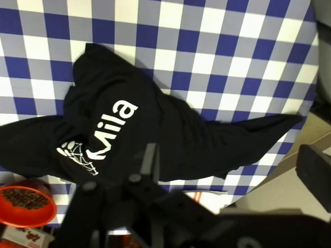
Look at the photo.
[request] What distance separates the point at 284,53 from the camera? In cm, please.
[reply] 52.4 cm
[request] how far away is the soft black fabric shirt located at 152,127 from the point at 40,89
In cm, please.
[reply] 24.1 cm
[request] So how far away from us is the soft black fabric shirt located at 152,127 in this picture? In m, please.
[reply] 0.545 m
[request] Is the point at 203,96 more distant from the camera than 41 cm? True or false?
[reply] true
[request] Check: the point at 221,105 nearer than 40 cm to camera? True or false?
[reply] false
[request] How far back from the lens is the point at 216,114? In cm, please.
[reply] 60.2 cm
